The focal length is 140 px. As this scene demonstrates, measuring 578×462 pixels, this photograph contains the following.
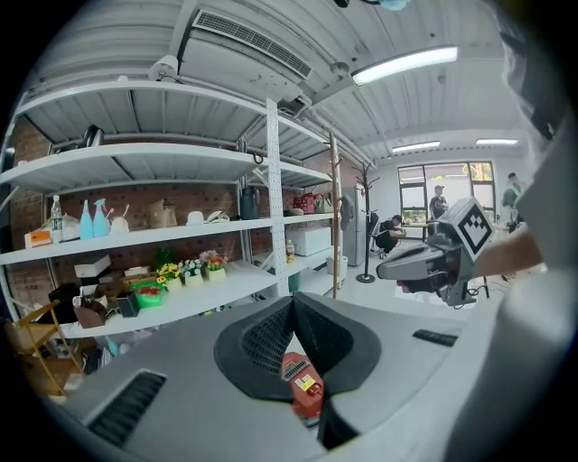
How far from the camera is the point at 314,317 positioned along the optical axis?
71 mm

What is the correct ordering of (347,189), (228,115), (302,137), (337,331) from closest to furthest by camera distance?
1. (337,331)
2. (228,115)
3. (302,137)
4. (347,189)

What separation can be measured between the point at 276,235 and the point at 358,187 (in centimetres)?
197.1

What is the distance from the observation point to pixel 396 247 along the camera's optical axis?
10.867 feet

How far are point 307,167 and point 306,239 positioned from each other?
58.78 inches

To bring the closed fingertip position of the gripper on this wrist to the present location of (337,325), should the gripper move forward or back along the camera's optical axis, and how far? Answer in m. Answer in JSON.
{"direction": "back", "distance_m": 0.053}

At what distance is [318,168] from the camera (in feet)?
8.025

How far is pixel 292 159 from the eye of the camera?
72.00 inches

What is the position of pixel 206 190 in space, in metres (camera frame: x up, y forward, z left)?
(0.382, 1.159, 0.825)

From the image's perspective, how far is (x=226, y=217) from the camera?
795 millimetres

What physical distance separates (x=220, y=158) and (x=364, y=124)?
3225mm

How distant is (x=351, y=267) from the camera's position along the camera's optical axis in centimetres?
241.8

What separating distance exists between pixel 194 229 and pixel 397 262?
771 mm

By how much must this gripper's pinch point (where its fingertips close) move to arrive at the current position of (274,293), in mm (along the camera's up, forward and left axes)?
(-602, 1223, 198)

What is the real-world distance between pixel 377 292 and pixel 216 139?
2580mm

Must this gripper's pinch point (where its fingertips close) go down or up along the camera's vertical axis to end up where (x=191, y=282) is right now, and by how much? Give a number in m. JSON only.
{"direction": "down", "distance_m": 0.305}

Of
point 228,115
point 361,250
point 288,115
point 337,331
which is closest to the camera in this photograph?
point 337,331

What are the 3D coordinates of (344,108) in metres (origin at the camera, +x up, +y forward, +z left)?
(2.204, 1.890, -0.938)

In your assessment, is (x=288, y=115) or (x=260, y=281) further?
(x=288, y=115)

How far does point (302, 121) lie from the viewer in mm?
1749

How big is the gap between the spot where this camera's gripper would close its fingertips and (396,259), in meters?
0.177

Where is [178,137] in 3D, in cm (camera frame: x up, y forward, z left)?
(83.4, 86.8, 102.0)

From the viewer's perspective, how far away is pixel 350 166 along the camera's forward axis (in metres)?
3.575

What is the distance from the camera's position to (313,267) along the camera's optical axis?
2.265 m

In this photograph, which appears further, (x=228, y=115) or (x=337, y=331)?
(x=228, y=115)

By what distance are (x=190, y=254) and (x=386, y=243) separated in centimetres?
339.0
